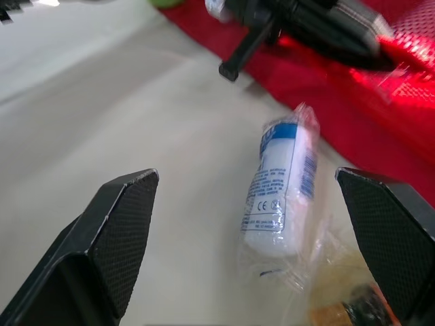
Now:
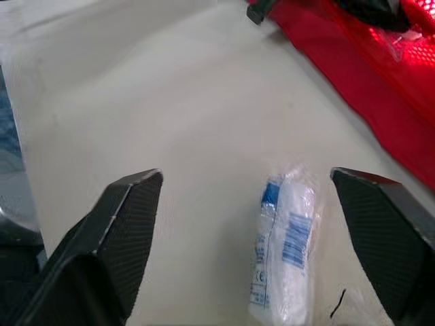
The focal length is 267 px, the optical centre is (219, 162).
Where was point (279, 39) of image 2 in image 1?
[256, 92]
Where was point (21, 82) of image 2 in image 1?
out of view
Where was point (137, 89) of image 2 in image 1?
[109, 166]
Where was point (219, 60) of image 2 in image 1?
[195, 122]
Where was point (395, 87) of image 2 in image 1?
[394, 133]
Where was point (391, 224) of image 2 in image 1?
on the gripper
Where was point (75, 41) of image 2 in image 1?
[39, 119]
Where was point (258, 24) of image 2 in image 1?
[233, 80]
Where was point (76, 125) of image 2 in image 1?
[42, 218]
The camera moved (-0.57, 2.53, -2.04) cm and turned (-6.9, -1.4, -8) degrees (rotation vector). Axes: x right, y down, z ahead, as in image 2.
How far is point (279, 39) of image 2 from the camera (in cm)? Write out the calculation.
Same point in image 1: (256, 92)
Lens distortion: small
Corrected for the turn = (256, 92) rotated by (6.9, 1.4, 8) degrees = (276, 63)
Disparity in y = 63 − 39 = 24 px
Pixels from centre = 63 − 162 = -99 px
Depth = (focal length × move down − pixels from centre × move ahead) ÷ disparity = (267 × 2.53 − (-99) × (-2.04)) ÷ 24 = (675.51 − 201.96) ÷ 24 = 473.55 ÷ 24 = 19.7 cm
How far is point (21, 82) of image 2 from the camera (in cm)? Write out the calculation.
Same point in image 1: out of view, so can't triangulate
Estimated depth ≈ 21.1 cm
